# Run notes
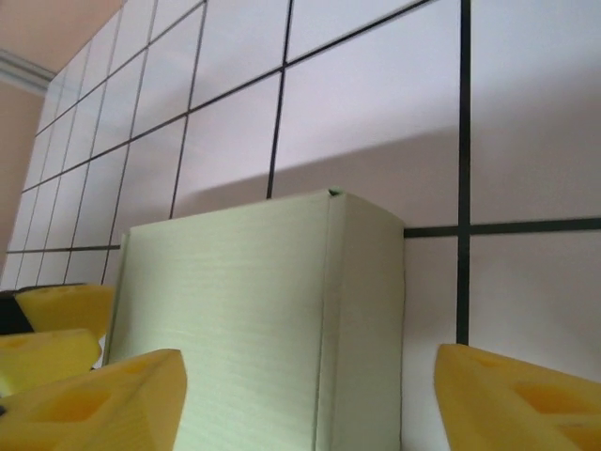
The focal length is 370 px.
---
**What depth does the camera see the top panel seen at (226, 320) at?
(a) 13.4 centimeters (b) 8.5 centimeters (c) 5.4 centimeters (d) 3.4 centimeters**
a

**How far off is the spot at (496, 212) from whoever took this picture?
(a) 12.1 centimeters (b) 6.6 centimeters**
a

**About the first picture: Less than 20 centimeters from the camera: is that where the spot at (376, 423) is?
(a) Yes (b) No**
a

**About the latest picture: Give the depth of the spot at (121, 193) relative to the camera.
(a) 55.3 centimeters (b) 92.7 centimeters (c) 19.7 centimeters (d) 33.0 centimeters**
d

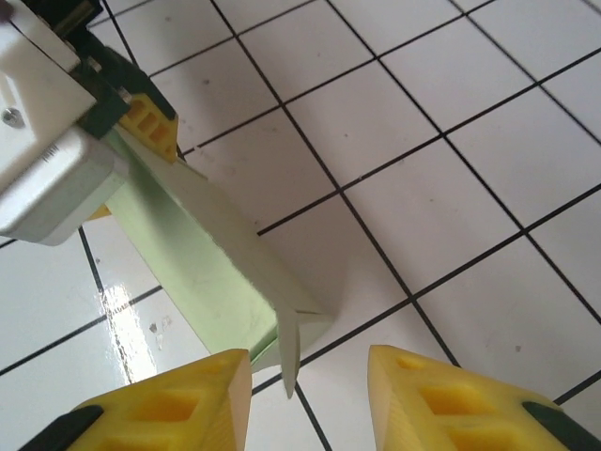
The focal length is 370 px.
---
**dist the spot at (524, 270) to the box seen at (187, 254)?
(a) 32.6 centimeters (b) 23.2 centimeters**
b

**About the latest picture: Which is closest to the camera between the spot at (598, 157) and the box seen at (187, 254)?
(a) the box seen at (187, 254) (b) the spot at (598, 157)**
a

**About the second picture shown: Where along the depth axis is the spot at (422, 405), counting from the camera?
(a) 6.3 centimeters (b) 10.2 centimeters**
a

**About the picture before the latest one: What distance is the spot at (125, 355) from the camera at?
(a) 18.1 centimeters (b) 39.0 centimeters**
a

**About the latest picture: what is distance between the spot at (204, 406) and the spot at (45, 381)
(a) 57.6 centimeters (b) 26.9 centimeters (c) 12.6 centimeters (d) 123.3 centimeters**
b

